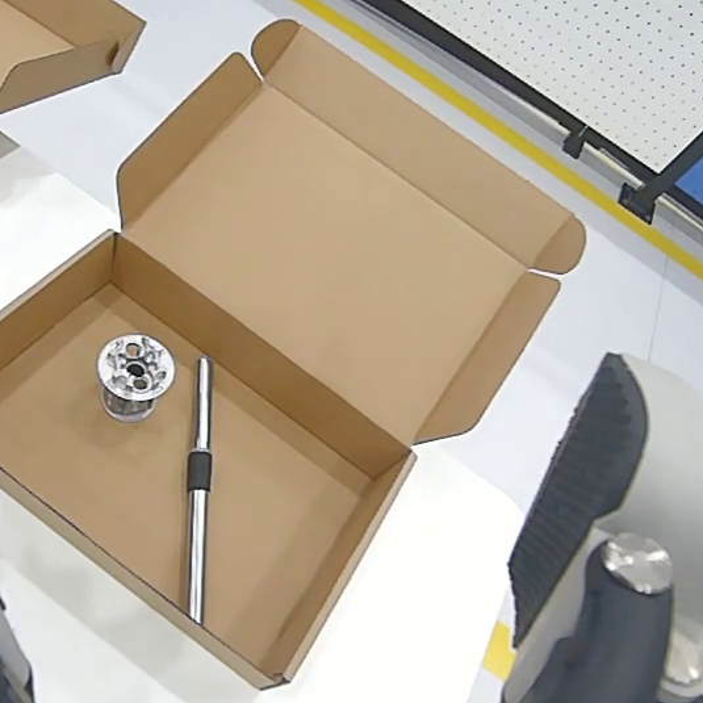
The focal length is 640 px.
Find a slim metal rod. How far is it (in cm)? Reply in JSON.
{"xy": [206, 367], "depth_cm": 53.4}
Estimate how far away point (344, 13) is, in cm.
170.5
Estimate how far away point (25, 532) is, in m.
0.448
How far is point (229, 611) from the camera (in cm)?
46.6
